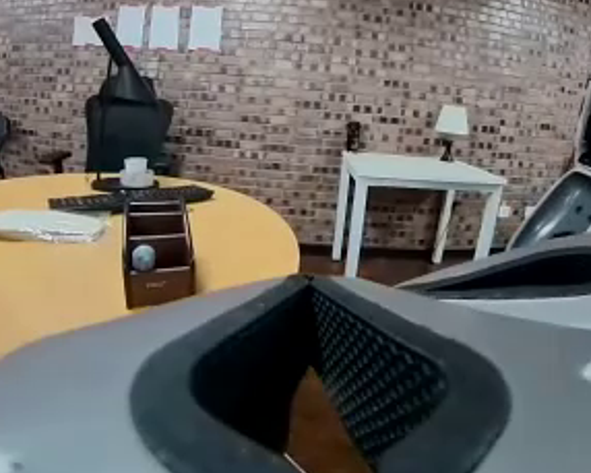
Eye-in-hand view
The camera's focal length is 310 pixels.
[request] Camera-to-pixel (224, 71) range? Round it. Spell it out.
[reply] One hundred seventy-nine centimetres
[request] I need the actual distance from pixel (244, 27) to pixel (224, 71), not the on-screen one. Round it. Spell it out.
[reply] Thirty-two centimetres
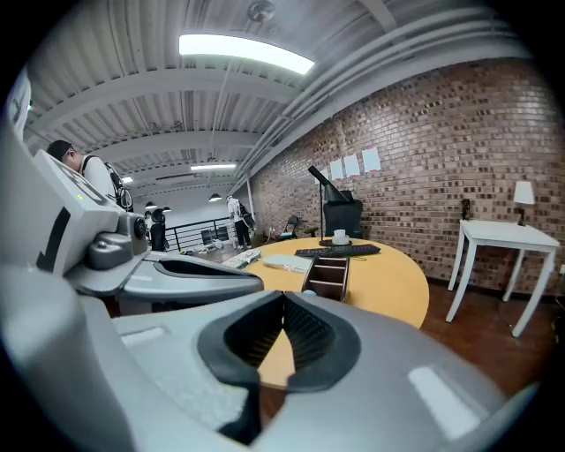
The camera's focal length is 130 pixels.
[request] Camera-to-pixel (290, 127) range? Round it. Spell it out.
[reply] Two hundred fifty-one centimetres
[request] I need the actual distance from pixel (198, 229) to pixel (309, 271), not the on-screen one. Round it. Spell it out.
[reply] Five hundred nine centimetres
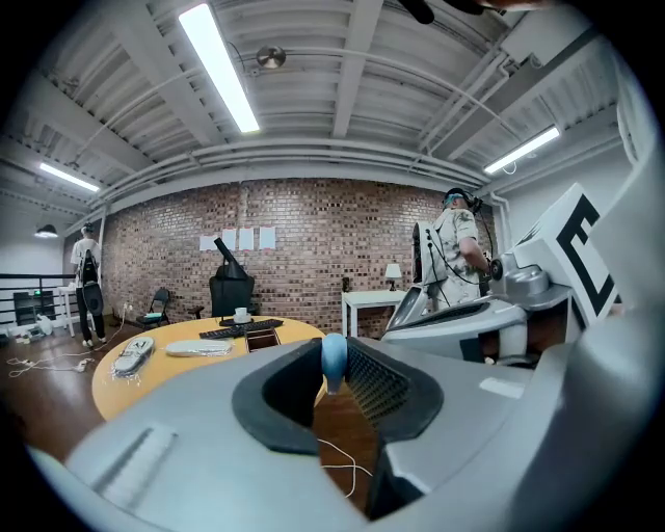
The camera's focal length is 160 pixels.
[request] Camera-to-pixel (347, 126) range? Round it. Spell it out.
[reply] One hundred forty-eight centimetres
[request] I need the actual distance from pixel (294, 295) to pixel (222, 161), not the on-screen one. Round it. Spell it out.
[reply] Two hundred twelve centimetres
